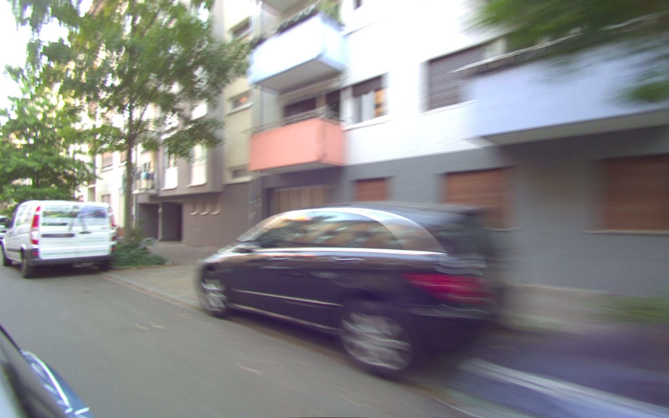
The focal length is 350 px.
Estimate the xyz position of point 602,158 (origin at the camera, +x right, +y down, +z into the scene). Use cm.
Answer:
(484, -85, 615)

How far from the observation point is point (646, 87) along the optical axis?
4029 mm

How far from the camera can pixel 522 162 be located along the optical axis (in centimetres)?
700

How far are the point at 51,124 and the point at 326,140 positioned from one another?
69.1ft

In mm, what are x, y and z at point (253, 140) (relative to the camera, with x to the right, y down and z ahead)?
(-2355, -2048, 10859)

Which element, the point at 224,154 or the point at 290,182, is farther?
the point at 224,154

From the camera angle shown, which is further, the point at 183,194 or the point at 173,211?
the point at 173,211

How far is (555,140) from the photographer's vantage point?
660cm

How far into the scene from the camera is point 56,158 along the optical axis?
2011cm

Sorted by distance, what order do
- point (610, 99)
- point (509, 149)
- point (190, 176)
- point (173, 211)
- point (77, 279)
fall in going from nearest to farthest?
point (610, 99) → point (509, 149) → point (77, 279) → point (190, 176) → point (173, 211)

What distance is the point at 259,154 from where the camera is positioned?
10675 mm

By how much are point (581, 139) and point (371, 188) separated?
4728mm

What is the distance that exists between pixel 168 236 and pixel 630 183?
1881 cm

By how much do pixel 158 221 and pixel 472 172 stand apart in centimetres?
1630

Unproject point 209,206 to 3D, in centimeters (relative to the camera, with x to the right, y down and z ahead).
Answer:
(-512, -7, 1484)

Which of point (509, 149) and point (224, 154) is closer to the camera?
point (509, 149)

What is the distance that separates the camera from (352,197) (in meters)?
9.84

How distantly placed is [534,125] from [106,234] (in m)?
10.1

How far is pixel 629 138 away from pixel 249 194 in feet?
35.3

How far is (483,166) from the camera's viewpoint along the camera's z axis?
24.6 ft

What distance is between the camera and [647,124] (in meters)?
5.61

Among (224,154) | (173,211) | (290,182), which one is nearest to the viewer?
(290,182)

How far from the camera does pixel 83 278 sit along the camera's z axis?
8.88m
